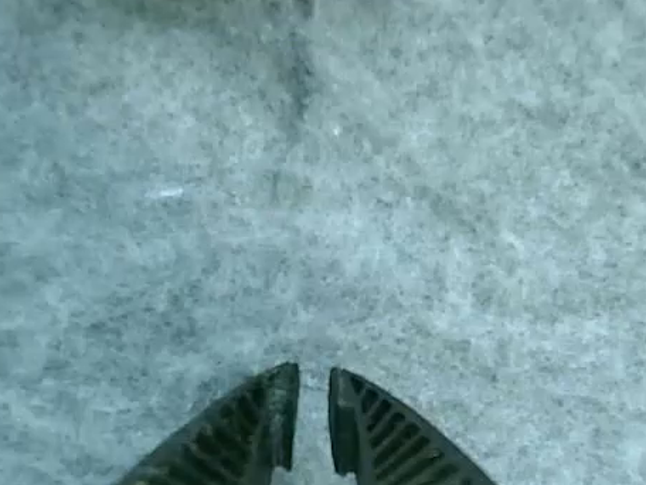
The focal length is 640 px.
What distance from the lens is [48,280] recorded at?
0.13 metres

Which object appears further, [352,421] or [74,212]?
[74,212]

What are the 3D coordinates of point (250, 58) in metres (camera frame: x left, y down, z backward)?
(0.016, -0.040, -0.142)

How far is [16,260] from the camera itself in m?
0.13

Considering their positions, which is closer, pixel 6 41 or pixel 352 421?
pixel 352 421

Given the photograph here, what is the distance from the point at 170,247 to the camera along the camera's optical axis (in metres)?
0.13

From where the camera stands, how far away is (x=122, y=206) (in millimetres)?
135

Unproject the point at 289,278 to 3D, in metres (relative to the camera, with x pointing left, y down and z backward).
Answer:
(0.007, 0.008, -0.134)

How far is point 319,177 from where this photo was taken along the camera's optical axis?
137 millimetres

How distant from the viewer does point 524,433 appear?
5.19 inches

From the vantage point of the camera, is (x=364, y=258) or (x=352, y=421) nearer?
(x=352, y=421)

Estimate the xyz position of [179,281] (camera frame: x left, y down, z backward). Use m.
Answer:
(0.029, 0.008, -0.133)

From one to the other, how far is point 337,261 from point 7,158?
71mm

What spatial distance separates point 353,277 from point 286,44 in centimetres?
5.3

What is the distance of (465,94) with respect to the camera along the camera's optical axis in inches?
5.60

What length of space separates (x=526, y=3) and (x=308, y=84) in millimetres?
54

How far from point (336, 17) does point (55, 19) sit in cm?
6.0

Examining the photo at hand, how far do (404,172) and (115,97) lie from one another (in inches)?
2.49

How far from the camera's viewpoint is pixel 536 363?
0.13m

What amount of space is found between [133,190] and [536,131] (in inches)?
3.47

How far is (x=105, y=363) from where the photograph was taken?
0.424 ft
